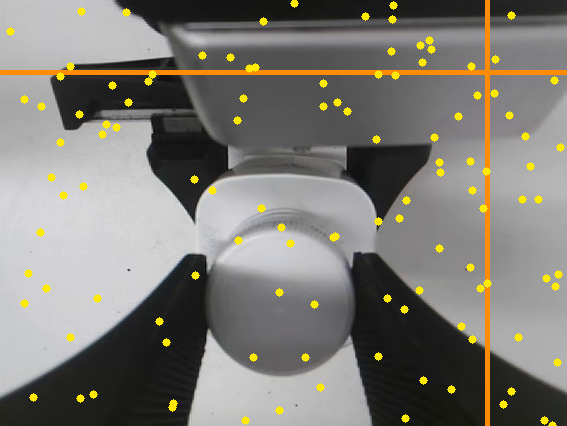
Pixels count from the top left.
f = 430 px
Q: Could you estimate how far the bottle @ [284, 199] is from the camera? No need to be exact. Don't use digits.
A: Thirteen centimetres
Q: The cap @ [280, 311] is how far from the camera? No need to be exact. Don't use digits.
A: Ten centimetres
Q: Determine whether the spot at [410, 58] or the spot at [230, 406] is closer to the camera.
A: The spot at [410, 58]
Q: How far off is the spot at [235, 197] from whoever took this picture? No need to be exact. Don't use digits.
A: Thirteen centimetres
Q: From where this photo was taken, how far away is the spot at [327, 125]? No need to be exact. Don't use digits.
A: Seven centimetres
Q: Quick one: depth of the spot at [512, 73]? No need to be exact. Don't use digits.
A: Seven centimetres
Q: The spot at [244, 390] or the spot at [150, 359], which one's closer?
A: The spot at [150, 359]
